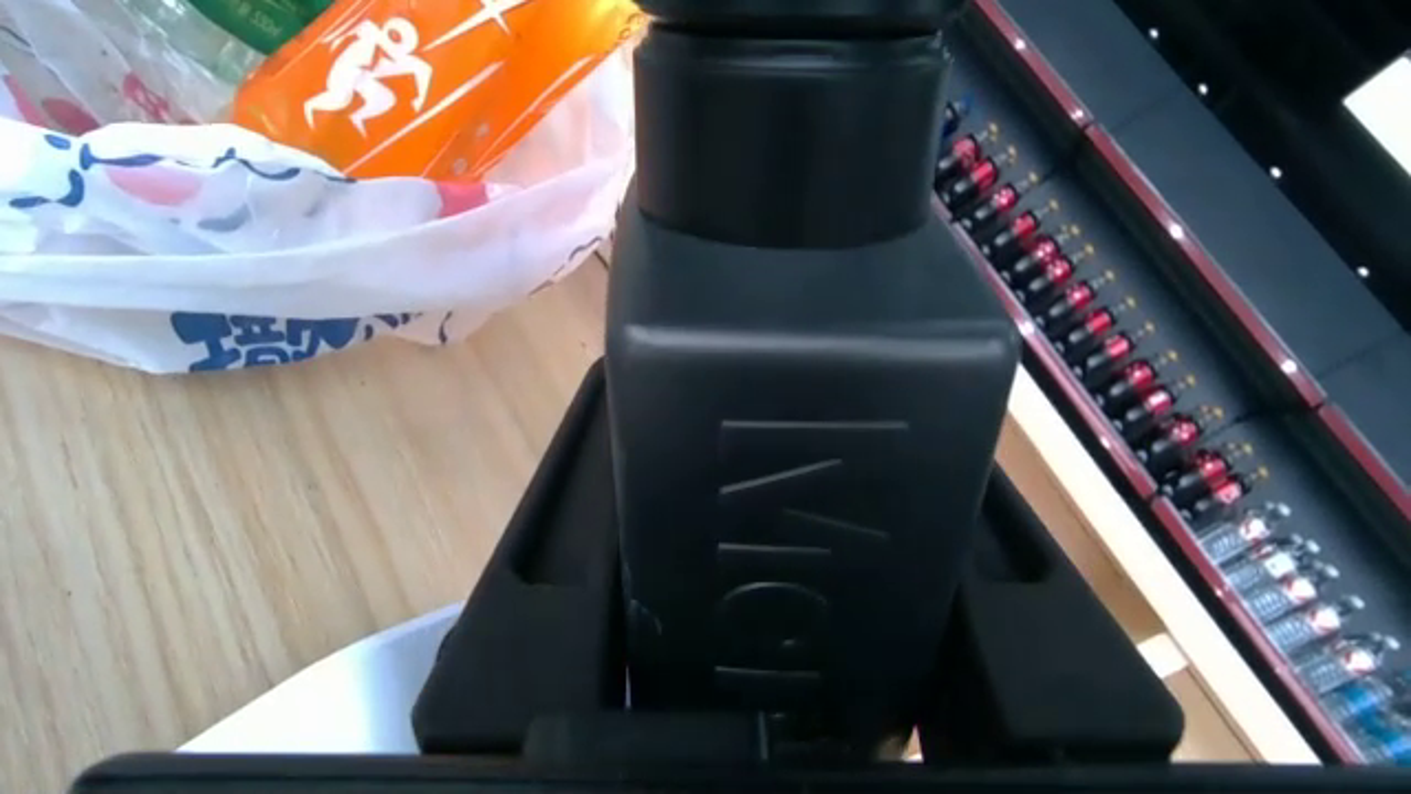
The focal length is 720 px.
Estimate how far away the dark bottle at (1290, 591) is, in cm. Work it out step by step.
Real span: about 21.9 cm
Edge pixels: (1251, 611), (1336, 569)
Span in the image = sqrt((1336 - 1251)^2 + (611 - 569)^2) = 95 px
Distance from the camera = focal length * real span / span in the image = 720 * 21.9 / 95 = 166.0 cm
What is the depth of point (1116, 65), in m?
1.96
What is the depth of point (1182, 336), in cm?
182.8
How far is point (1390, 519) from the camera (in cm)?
161.2
